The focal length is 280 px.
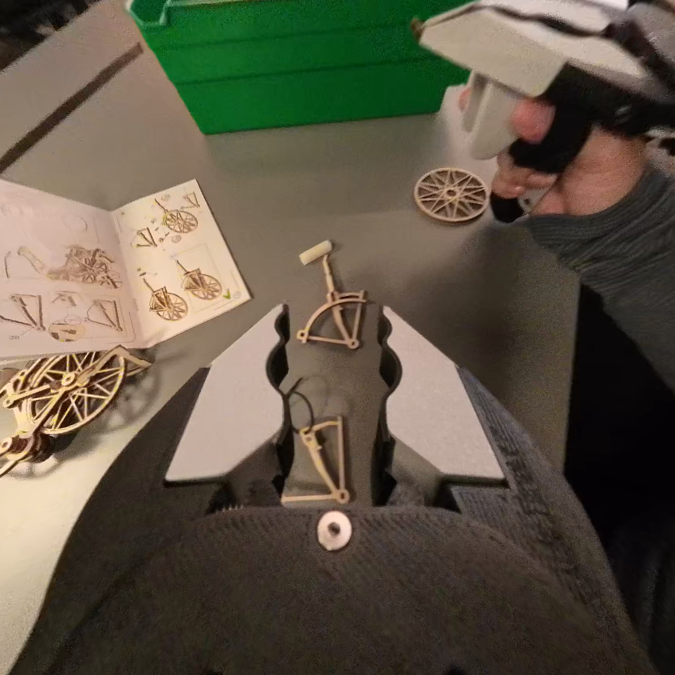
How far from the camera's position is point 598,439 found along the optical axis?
252 mm

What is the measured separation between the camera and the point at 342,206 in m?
0.265

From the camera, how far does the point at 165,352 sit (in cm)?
21.7

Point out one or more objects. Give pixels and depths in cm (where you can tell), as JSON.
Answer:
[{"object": "spoked wooden wheel", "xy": [451, 195], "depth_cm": 26.1}, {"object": "black cord", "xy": [307, 401]}, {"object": "open instruction booklet", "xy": [109, 263], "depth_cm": 24.3}, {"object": "white roller", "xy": [316, 252], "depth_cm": 23.7}, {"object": "partly built wheeled wooden model", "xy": [62, 391], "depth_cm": 18.9}, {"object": "grey table", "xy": [292, 190], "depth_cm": 27.7}]

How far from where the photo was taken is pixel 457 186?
0.863ft

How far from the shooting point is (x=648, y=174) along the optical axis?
169 mm

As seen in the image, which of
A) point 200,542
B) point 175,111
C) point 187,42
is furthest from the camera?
point 175,111

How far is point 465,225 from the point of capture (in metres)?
0.248

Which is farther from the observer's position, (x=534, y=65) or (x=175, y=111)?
(x=175, y=111)

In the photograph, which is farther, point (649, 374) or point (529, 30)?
point (649, 374)

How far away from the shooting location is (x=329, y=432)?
0.617ft

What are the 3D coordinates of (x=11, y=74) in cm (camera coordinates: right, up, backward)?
(-45.4, 36.6, -39.4)

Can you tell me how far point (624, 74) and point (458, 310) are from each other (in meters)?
0.138

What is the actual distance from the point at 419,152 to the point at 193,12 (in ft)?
0.718

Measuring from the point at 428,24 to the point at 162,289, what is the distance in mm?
243

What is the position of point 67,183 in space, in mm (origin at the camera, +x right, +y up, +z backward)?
(-284, 162, -298)

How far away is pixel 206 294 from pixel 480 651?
24.7 centimetres

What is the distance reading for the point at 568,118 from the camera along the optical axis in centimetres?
14.3
